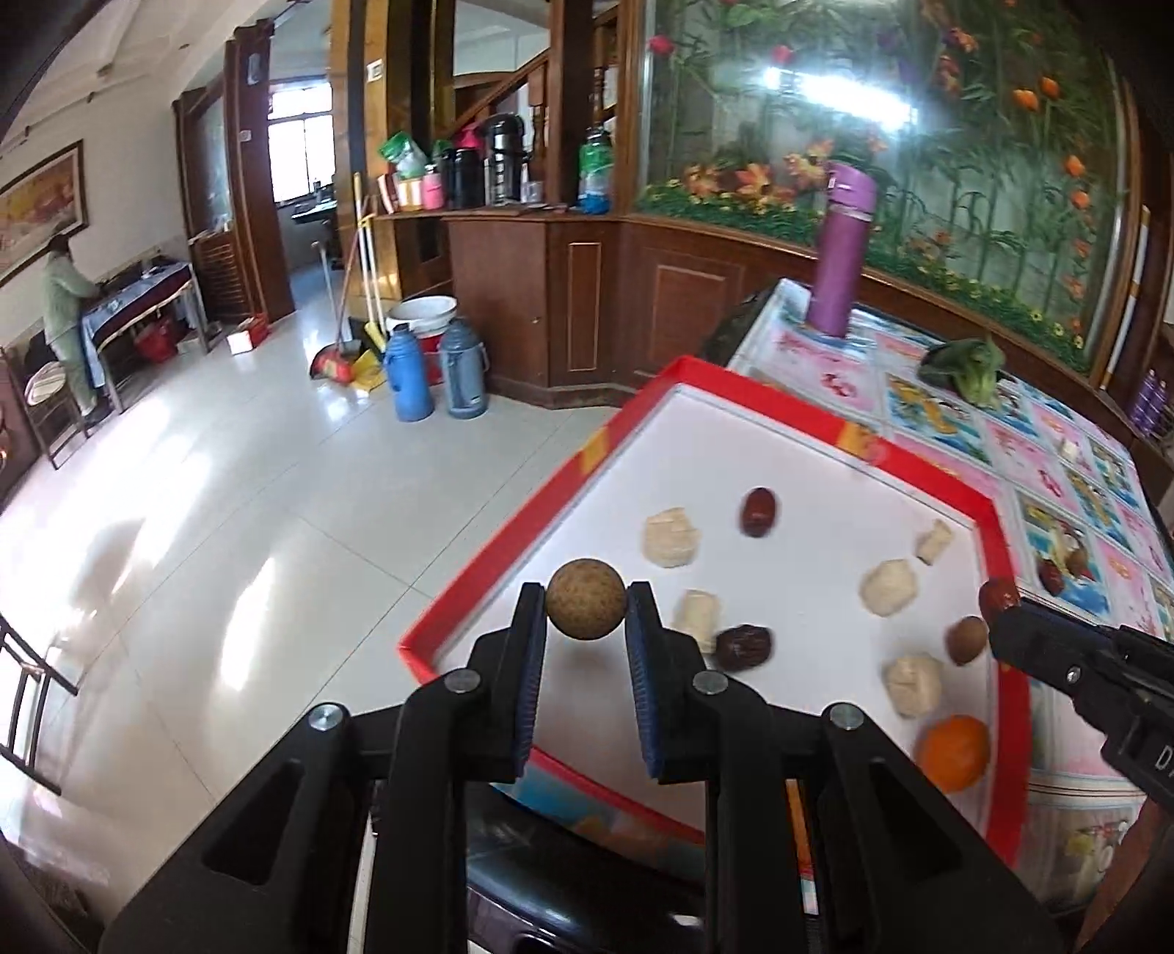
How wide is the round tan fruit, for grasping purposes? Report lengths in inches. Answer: 0.8
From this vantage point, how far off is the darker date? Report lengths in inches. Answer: 6.1
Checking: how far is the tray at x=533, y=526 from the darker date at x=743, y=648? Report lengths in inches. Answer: 4.0
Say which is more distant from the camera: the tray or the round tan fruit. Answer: tray
